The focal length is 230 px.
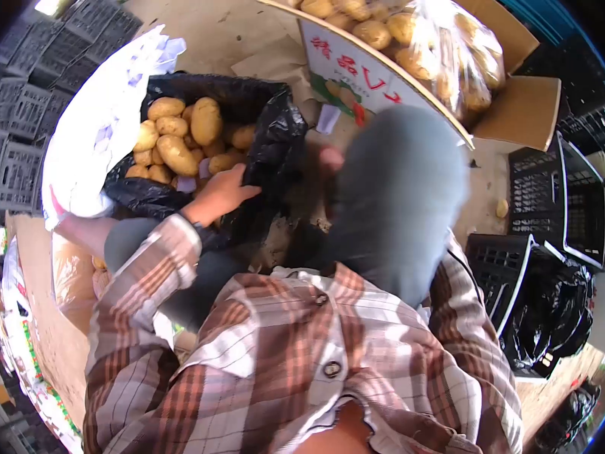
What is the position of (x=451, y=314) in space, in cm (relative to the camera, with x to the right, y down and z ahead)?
(21.4, 12.0, 26.6)

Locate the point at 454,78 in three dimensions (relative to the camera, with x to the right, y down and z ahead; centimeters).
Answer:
(25.8, -25.6, 27.2)

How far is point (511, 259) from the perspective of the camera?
38.4cm

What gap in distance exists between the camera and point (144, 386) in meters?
0.130

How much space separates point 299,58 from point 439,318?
2.985 feet

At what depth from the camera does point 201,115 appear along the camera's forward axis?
0.513m

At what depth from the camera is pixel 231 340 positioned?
0.534 feet

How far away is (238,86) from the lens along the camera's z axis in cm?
42.3

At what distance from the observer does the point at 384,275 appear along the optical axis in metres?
0.255

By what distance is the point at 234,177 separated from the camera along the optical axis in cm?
36.4

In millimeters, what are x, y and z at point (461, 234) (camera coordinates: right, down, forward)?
(507, 17, 617)

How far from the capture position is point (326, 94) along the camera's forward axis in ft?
2.104

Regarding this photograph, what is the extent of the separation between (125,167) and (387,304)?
72.4 cm

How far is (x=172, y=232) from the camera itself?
0.273 m

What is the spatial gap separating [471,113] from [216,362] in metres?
0.502
